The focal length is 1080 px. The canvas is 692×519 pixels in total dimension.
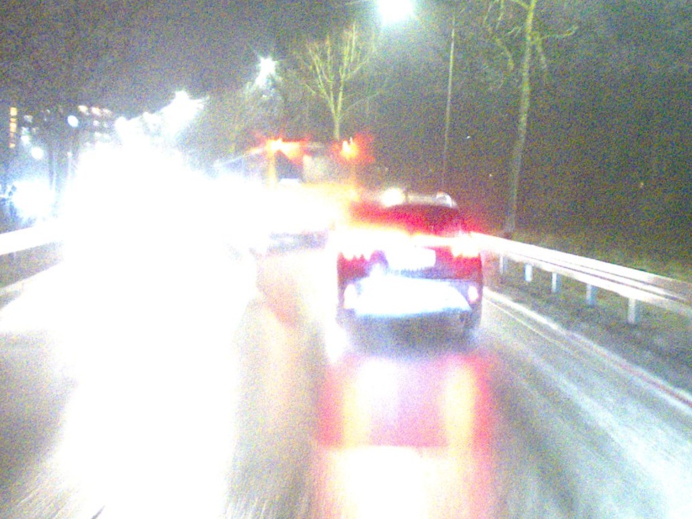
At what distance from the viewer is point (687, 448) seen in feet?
22.0

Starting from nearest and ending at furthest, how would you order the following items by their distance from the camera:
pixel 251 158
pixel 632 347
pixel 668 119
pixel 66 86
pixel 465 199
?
pixel 632 347 → pixel 465 199 → pixel 66 86 → pixel 251 158 → pixel 668 119

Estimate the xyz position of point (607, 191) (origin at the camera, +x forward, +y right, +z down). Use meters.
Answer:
(46.34, 11.47, -2.82)

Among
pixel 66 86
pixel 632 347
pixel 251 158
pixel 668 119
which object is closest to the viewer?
pixel 632 347

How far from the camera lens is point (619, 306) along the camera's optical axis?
1484cm

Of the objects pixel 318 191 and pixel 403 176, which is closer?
pixel 403 176

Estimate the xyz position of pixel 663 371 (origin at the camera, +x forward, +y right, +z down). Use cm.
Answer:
(912, 273, 93)

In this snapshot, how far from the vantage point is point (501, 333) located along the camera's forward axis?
38.3 ft

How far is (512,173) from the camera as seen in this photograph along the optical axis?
75.7 ft

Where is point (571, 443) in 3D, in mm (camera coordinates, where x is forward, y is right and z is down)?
(6984, 1470, 1147)

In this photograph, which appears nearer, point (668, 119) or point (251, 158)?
point (251, 158)

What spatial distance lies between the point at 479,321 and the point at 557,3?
1241 cm

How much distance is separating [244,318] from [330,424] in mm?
6647

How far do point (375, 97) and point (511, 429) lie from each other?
39700 mm

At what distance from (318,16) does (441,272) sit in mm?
36385

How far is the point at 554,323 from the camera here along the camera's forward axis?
42.8 ft

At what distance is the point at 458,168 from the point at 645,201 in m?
29.4

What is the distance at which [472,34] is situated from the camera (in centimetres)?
2372

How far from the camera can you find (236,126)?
228ft

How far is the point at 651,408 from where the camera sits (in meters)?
8.06

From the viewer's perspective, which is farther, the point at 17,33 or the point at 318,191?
the point at 318,191

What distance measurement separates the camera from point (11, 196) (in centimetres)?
5387

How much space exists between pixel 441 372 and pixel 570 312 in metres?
3.11
